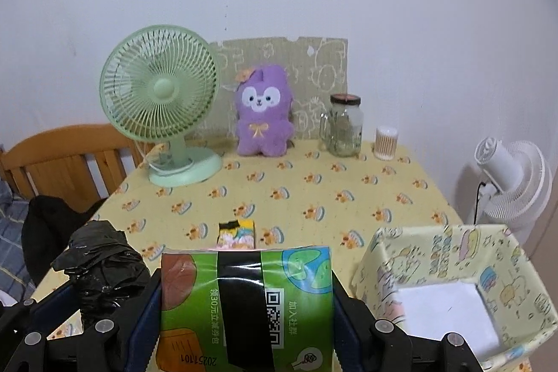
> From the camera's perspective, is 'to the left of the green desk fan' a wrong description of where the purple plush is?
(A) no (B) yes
B
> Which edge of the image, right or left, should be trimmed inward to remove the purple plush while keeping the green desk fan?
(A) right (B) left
A
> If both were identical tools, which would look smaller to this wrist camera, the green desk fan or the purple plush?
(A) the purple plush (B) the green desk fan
A
